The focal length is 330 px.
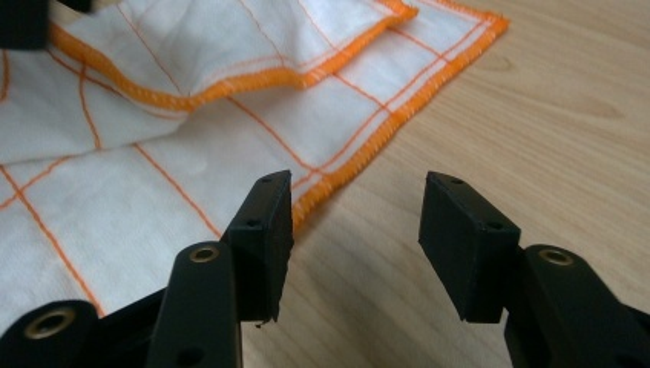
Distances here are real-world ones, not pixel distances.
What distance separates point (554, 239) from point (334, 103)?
0.104 m

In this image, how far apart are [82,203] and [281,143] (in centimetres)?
8.5

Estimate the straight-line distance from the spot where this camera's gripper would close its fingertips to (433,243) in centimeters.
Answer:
3.1

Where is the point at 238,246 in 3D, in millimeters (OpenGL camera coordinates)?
(-18, -13, -70)

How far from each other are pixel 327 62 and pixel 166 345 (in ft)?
0.485

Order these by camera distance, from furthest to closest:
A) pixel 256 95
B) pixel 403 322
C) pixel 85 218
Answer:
pixel 256 95
pixel 85 218
pixel 403 322

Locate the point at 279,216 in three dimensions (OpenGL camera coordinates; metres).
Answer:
(-0.011, -0.008, -0.082)

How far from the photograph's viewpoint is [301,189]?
134mm

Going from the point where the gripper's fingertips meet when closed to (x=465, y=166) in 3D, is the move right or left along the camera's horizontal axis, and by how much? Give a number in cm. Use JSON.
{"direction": "right", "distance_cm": 4.9}

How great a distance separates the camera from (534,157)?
0.455 ft

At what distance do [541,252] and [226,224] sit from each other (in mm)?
101

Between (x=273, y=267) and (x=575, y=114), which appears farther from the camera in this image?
(x=575, y=114)

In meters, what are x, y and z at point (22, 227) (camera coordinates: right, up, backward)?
(-0.119, -0.017, -0.131)

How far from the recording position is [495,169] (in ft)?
0.448

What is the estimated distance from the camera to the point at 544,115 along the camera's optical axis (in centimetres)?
14.9

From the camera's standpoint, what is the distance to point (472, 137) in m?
0.145

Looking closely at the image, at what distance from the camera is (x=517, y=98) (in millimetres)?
155

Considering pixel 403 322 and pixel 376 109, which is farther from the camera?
pixel 376 109

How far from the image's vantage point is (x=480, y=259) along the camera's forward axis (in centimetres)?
7.1

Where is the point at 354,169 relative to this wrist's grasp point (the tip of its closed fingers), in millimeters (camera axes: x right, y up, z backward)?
(4, 12, -26)

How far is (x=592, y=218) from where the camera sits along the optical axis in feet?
0.410

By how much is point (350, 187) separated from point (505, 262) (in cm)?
7.2

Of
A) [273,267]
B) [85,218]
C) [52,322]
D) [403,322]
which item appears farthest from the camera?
[85,218]

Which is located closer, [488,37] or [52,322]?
[52,322]

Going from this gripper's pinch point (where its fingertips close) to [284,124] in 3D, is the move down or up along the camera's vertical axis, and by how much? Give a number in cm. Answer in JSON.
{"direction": "up", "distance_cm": 3.3}

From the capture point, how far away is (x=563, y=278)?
0.200ft

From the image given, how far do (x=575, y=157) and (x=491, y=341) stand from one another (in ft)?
0.283
